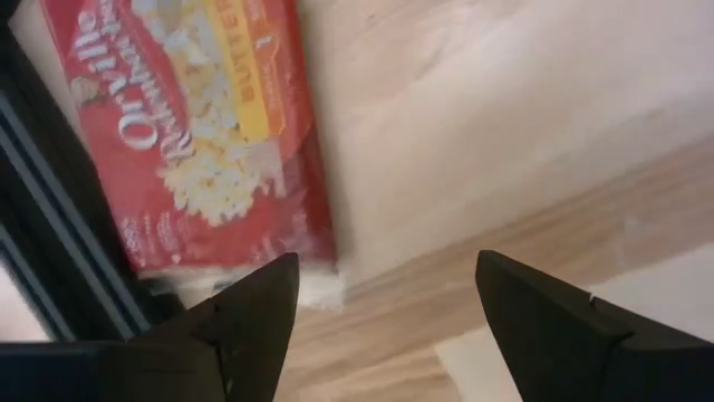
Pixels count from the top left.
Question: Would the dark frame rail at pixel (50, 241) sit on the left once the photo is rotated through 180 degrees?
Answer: no

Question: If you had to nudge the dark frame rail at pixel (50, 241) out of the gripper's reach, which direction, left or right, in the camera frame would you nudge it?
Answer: left

